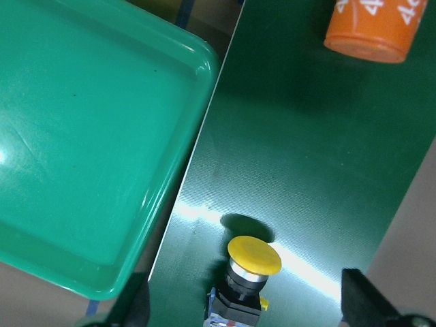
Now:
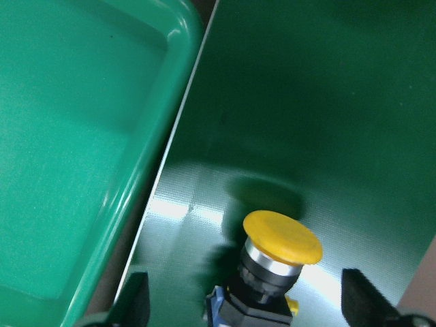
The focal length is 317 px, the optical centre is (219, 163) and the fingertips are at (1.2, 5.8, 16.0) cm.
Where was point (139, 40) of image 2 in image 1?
[175, 73]
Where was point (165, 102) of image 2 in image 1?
[192, 120]
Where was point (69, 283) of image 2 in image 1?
[120, 254]
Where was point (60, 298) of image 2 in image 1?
[113, 265]
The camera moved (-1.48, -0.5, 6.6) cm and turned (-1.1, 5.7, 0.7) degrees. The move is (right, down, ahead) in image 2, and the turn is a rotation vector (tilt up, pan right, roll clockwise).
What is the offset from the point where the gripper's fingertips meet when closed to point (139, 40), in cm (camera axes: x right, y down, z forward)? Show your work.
In image 1: (175, 73)
Lens distortion: small
Corrected for the turn = (175, 73) rotated by (1.1, -5.7, -0.7) degrees = (141, 65)
Shift in y = 65 - 40 = 25 px
Pixels from centre = 65 - 163 = -98 px
Depth = (focal length * move down - pixels from centre * move ahead) / shift = (317 * (-0.5) - (-98) * 6.6) / 25 = (-158.5 - (-646.8)) / 25 = 488.3 / 25 = 19.5 cm
Right of the camera = (x - centre x) * depth / focal length = (139 - 219) * 19.5 / 317 = -4.9 cm
Down from the camera = (y - centre y) * depth / focal length = (40 - 163) * 19.5 / 317 = -7.6 cm
Offset = (right, down, depth) - fingertips = (-4.9, -7.6, 19.5) - (1.2, 5.8, 16.0) = (-6.1, -13.4, 3.5) cm
Between the fingers? no
